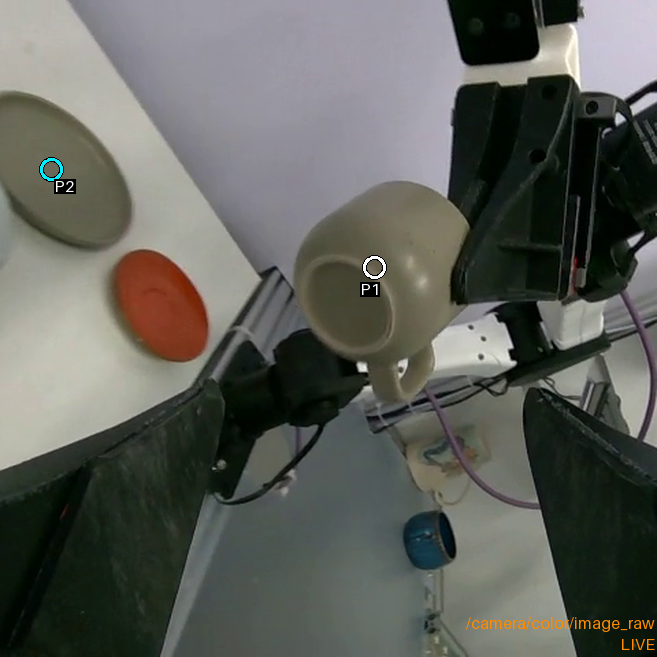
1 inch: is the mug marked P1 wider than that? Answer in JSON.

{"estimate": true}

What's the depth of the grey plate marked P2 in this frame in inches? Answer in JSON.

{"estimate_in": 18}

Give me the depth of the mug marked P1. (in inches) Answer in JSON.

{"estimate_in": 7}

